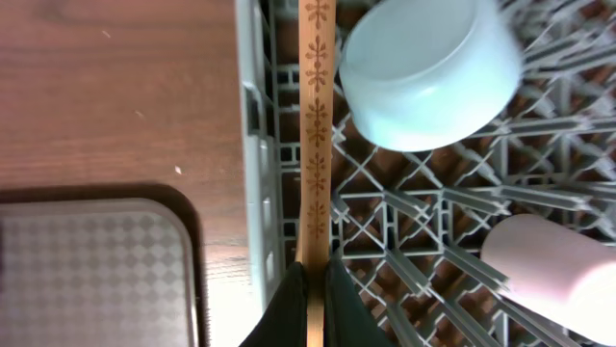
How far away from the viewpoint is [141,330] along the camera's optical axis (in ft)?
0.980

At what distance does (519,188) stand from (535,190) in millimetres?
15

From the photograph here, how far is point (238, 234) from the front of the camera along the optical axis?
297 millimetres

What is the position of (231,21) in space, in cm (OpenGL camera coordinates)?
(-6.8, 13.8, -28.5)

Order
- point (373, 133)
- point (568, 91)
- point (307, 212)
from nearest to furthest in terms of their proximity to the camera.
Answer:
1. point (307, 212)
2. point (373, 133)
3. point (568, 91)

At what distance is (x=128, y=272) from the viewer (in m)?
0.295

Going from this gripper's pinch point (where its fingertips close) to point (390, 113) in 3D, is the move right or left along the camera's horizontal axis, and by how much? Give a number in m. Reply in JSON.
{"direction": "right", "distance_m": 0.052}

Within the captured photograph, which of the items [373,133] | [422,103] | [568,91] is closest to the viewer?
[422,103]

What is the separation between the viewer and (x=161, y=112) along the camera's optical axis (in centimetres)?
29.0

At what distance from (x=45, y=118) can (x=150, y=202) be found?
12.6cm

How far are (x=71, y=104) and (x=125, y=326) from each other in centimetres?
21.6

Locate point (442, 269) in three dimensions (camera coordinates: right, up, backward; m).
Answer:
(0.130, -0.092, -0.294)

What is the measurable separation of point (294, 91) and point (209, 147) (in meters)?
0.095

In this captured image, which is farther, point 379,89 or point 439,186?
point 439,186

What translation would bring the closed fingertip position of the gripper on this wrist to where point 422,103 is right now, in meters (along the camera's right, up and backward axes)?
(0.068, 0.074, -0.085)

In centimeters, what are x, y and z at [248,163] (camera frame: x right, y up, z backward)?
(-3.4, 0.5, -19.1)

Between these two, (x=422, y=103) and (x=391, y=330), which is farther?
(x=391, y=330)

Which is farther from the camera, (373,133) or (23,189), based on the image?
(23,189)

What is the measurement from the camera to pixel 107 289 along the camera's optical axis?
0.971ft

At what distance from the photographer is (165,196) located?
0.963 ft

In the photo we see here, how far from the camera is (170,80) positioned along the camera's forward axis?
288 millimetres

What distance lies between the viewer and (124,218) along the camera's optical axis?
292 millimetres

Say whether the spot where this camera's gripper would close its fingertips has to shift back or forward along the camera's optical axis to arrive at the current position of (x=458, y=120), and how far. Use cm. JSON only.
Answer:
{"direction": "forward", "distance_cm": 8.8}

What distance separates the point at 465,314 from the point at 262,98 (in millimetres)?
244

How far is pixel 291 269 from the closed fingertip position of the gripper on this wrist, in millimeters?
13

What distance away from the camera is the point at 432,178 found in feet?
0.908

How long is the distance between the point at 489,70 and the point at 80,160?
33.9 centimetres
